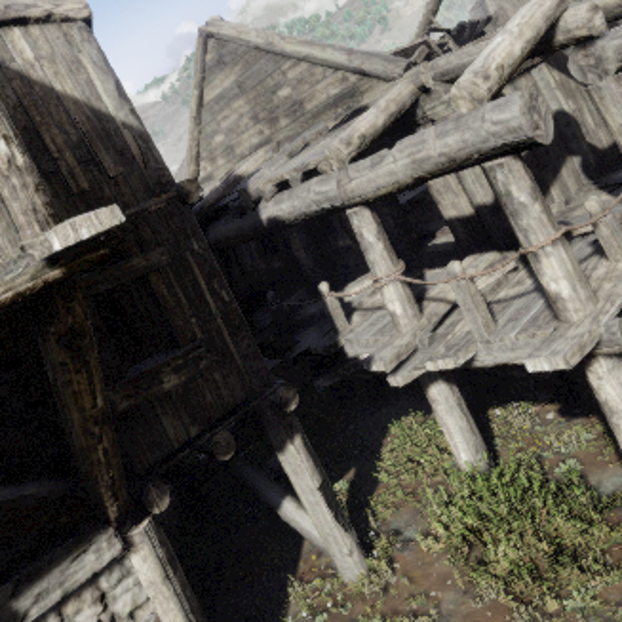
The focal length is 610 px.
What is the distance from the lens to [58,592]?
6.07 meters

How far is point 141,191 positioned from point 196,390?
8.07 ft

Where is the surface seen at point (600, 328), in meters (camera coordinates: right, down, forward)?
(2.73, 0.09, 6.30)

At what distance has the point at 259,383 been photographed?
792 centimetres

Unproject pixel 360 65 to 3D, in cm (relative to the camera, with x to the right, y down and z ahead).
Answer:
(84, -415, 980)

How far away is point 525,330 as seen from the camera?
7.12 m

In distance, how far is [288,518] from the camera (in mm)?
9270

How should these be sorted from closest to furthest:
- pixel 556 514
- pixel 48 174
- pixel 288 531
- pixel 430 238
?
pixel 48 174, pixel 556 514, pixel 288 531, pixel 430 238

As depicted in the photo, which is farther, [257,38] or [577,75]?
[257,38]

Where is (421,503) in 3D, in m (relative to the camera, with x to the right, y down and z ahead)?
(1.50, 2.59, 9.54)

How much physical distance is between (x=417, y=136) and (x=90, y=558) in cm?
563

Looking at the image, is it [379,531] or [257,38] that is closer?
[379,531]

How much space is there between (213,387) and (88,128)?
11.2 feet

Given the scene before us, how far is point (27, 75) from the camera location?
6.28m

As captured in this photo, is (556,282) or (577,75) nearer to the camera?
(556,282)

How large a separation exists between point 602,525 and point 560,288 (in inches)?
110

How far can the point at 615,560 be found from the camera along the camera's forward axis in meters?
7.43

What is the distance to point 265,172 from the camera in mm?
10213

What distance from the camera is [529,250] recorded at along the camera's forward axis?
6507 millimetres

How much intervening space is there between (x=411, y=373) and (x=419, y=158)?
265 cm

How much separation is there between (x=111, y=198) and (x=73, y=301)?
272 cm

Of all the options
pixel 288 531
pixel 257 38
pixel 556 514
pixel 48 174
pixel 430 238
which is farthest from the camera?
pixel 430 238

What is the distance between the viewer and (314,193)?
8741mm
